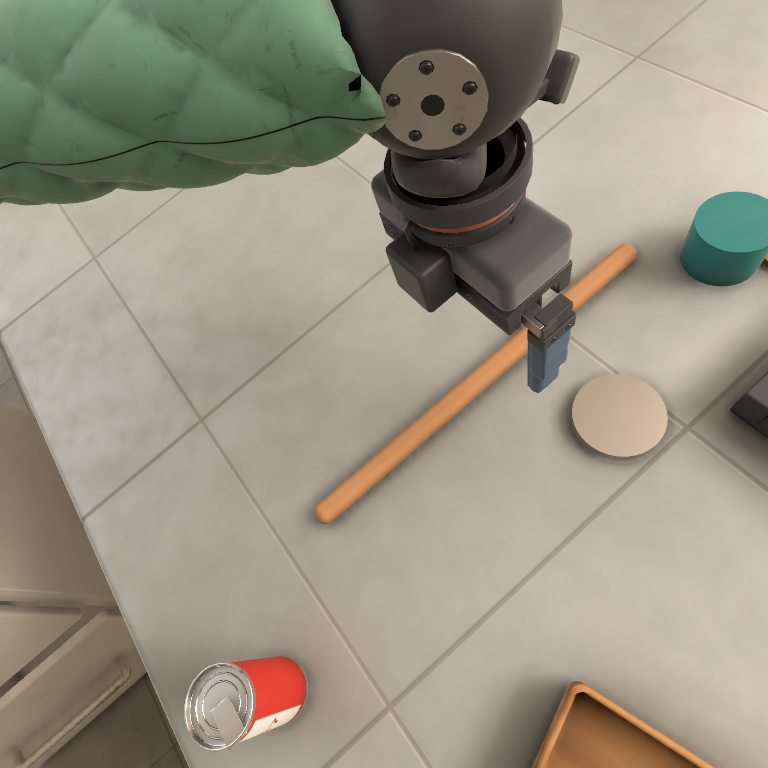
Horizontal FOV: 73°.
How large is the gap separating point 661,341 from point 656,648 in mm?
231

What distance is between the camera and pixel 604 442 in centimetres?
39.4

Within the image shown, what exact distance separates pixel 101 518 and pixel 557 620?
409 mm

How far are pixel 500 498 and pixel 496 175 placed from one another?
0.258 metres

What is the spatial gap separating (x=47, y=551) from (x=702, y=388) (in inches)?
35.08

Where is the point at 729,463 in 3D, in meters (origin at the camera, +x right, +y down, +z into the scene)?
(0.251, 0.058, 0.376)

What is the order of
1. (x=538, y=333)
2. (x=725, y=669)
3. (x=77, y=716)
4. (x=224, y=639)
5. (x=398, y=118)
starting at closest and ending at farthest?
1. (x=398, y=118)
2. (x=538, y=333)
3. (x=725, y=669)
4. (x=224, y=639)
5. (x=77, y=716)

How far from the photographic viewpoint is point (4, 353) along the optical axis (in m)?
1.678

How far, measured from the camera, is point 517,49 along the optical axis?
0.164 m

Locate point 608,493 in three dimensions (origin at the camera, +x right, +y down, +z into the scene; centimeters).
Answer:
(16.8, 8.2, 38.8)

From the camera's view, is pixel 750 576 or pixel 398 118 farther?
pixel 750 576

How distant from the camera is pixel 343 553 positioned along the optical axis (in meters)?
0.418

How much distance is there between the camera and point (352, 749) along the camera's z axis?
1.183ft

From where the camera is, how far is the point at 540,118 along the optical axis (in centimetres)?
55.9

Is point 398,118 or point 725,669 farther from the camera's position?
point 725,669

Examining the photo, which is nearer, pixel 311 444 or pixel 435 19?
pixel 435 19

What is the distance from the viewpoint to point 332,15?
0.541 ft

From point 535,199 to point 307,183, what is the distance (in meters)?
0.262

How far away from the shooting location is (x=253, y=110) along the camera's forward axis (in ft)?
0.598

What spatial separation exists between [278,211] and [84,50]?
428 mm

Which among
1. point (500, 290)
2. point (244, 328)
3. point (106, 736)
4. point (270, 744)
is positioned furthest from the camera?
point (106, 736)

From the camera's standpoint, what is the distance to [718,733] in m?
0.317

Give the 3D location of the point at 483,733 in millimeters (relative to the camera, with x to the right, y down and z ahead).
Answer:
(66, 234, 346)
